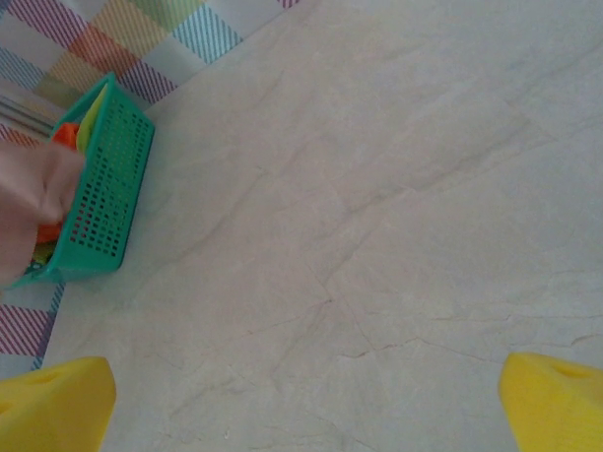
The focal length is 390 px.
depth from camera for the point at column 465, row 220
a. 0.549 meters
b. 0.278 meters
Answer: b
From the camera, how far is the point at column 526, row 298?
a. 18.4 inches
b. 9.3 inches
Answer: b
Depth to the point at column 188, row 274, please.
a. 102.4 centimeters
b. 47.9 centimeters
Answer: b
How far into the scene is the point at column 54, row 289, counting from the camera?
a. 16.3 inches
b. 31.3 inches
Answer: b
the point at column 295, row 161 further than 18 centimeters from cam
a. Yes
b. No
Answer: a
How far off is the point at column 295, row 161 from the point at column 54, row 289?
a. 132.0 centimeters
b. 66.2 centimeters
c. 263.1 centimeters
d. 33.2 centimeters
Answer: b
